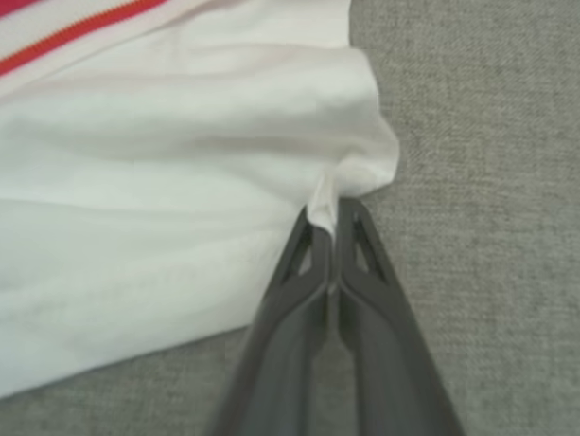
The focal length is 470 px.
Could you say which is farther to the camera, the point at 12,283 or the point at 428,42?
the point at 428,42

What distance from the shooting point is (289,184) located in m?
0.100

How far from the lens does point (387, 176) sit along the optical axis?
0.103 metres

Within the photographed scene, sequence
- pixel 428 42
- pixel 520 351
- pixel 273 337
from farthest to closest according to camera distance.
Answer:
1. pixel 428 42
2. pixel 520 351
3. pixel 273 337

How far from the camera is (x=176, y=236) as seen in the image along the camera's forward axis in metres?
0.098

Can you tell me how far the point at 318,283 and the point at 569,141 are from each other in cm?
7.4

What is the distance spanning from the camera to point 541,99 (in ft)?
0.364

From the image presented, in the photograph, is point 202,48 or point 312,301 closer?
point 312,301

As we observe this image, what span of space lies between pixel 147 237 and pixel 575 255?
9.1 cm

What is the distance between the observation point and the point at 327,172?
0.327 feet

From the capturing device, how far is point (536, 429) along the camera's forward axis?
0.295 ft

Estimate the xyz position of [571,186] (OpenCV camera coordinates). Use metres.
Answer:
(0.065, -0.007, 0.104)

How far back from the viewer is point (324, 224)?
0.092 metres

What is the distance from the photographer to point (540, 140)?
107mm

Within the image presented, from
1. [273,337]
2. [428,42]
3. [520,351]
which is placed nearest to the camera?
[273,337]

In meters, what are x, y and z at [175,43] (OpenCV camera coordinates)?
(-0.027, -0.041, 0.109)

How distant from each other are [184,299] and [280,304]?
27mm

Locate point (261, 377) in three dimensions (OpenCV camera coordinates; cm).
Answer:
(-0.4, 2.1, 6.5)

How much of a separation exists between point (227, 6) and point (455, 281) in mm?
83

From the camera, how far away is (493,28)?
11.8 cm

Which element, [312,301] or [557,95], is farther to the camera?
[557,95]

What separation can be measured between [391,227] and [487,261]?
0.071ft

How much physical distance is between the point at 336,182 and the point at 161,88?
0.041 meters
